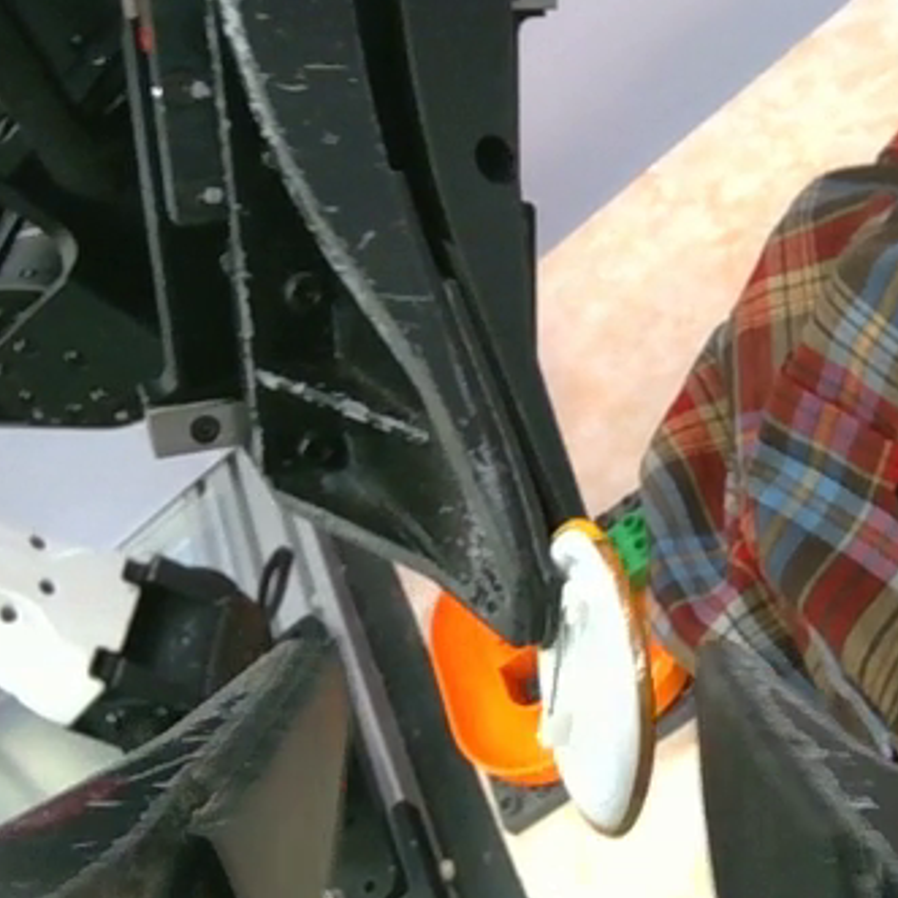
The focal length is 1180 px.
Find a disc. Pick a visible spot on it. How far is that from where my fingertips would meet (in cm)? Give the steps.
Where the fingertips would meet: at (512, 664), depth ≈ 14.9 cm
Disc: at (598, 690), depth ≈ 16.3 cm
Forward = object depth − fingertip depth = 16.3 − 14.9 = 1.4 cm
Right of the fingertips ≈ 1.1 cm
Down from the fingertips ≈ 0.6 cm
Straight-line distance = √(forward² + right² + down²) = √(1.4² + 1.1² + 0.6²) = 1.9 cm
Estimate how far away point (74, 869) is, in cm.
7.7
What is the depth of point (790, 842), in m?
0.088
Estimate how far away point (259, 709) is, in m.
0.115
